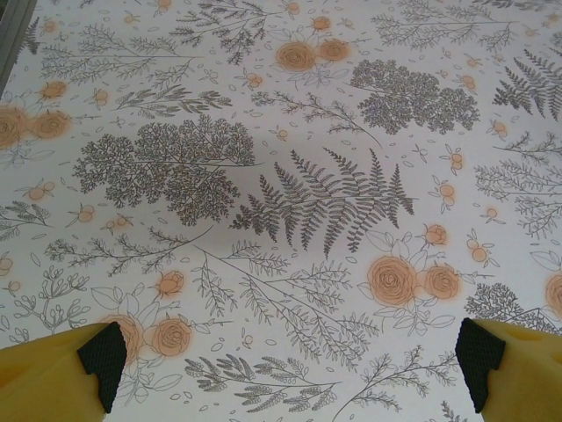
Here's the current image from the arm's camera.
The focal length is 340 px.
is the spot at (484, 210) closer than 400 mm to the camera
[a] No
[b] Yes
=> b
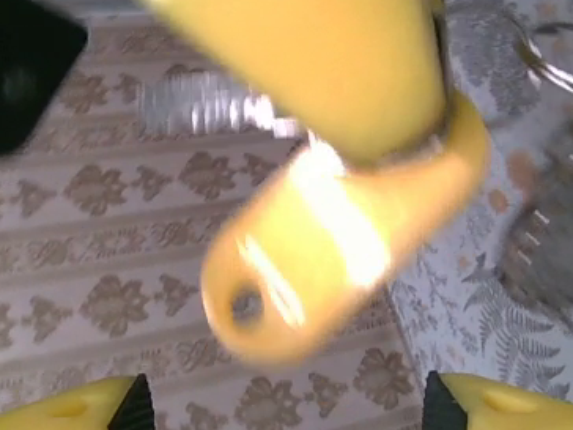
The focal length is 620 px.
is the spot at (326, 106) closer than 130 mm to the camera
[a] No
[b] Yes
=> b
